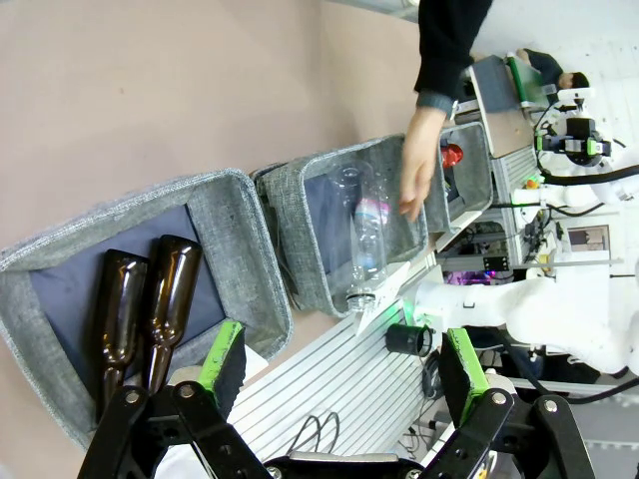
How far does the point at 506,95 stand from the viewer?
1.67 metres

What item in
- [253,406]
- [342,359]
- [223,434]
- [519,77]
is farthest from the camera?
[519,77]

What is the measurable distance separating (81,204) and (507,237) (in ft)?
6.66

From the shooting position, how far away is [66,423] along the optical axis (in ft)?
0.80

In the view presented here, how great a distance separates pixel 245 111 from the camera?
499mm

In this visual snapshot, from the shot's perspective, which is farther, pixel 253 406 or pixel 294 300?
pixel 253 406

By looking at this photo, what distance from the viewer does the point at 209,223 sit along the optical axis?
0.43 m

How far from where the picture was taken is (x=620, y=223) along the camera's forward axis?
91.00 inches

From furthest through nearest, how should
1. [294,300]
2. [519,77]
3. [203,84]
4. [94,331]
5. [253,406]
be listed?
[519,77] → [253,406] → [294,300] → [203,84] → [94,331]

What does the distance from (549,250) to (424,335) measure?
67.23 inches

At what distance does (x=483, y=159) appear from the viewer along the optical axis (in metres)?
0.89

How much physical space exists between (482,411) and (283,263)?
0.44 meters

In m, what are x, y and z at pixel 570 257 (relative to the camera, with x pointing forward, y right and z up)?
(1.676, 1.389, -0.072)

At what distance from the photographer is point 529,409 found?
8.9 cm

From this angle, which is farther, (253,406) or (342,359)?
(342,359)

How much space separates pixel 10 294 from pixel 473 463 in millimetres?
385

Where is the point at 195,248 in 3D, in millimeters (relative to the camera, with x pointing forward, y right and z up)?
(374, -134, -4)

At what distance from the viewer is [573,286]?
1.58m

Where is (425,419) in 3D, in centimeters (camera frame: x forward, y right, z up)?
(109.4, 35.8, -59.1)

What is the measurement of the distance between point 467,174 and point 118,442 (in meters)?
1.01

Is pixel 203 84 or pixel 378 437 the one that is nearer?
pixel 203 84

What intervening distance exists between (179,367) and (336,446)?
0.56 metres

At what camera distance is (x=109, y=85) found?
1.187 feet
